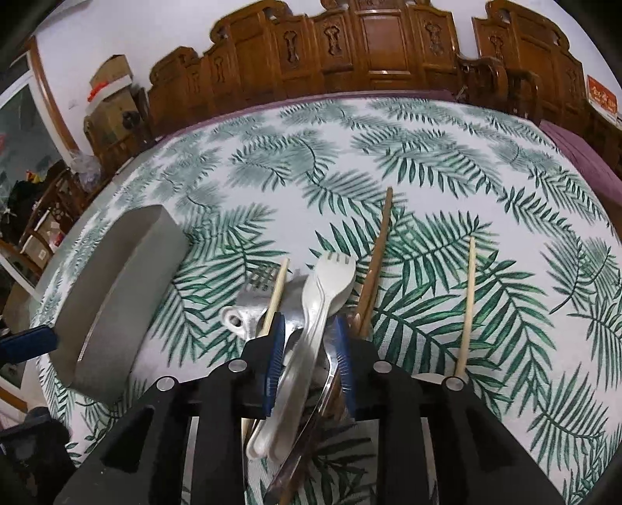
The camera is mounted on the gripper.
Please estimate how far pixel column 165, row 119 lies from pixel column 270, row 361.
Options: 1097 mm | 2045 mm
2045 mm
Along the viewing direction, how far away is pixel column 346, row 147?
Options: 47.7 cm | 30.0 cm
30.0 cm
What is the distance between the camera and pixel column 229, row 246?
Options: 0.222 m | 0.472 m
0.222 m
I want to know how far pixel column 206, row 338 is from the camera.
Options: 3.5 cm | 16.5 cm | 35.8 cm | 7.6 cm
16.5 cm
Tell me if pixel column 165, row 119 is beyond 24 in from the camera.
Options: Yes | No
Yes
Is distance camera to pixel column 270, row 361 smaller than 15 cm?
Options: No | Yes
Yes
